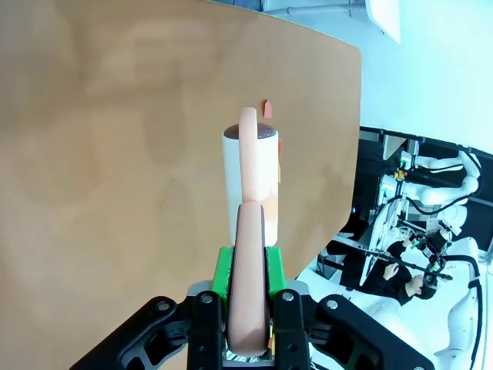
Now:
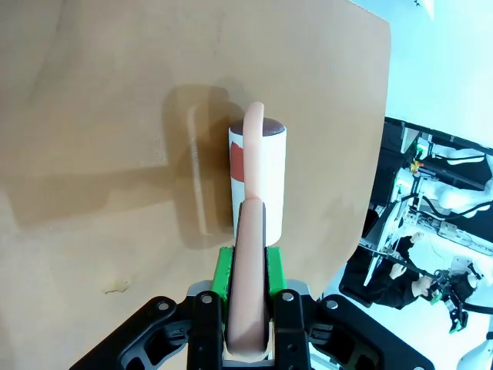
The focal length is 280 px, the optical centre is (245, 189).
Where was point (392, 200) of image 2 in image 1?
[379, 204]
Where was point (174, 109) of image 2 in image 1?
[257, 82]
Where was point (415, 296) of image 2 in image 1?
[409, 296]
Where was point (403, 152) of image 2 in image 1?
[385, 158]
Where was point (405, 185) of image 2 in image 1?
[390, 188]
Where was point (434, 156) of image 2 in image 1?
[417, 166]
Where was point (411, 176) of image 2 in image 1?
[395, 181]
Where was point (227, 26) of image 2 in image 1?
[275, 50]
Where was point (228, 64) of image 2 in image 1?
[275, 67]
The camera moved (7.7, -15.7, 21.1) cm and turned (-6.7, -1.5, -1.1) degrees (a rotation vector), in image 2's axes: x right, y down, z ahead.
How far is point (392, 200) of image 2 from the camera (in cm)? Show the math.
Same point in image 1: (379, 204)
Lens distortion: too large to triangulate
Depth ~ 152.3 cm
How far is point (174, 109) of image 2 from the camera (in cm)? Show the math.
Same point in image 1: (257, 82)
Lens distortion: too large to triangulate
Depth ~ 16.8 cm
